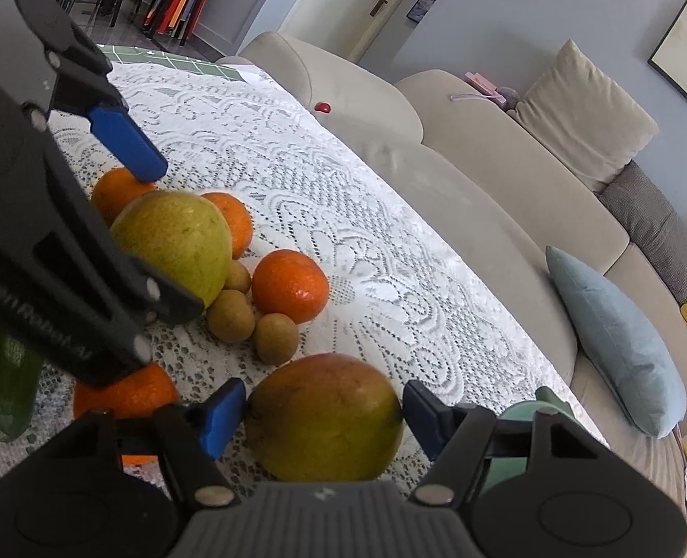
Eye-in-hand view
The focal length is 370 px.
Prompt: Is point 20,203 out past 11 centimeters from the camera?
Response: Nope.

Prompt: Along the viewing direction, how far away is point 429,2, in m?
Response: It's roughly 2.180 meters from the lens.

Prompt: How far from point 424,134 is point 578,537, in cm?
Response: Straight line: 133.7 centimeters.

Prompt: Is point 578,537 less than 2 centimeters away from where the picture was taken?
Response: Nope.

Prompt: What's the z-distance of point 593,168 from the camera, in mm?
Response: 1031 millimeters from the camera.

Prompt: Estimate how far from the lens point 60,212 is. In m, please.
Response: Roughly 0.075 meters from the viewpoint.

